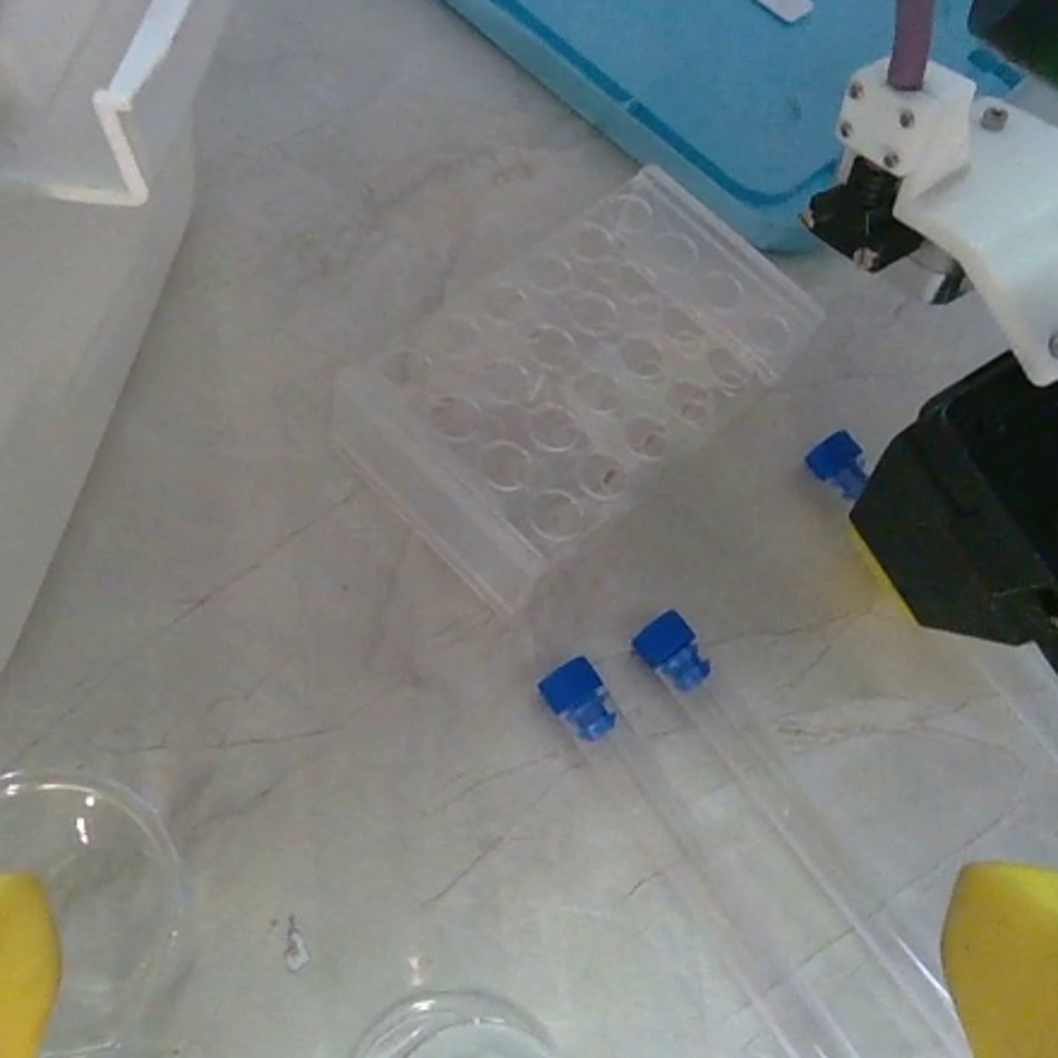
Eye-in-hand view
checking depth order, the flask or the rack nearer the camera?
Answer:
Pretty sure it's the flask.
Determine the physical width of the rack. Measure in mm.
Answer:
My estimate is 75 mm.
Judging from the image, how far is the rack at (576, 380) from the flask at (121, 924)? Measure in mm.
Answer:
~181 mm
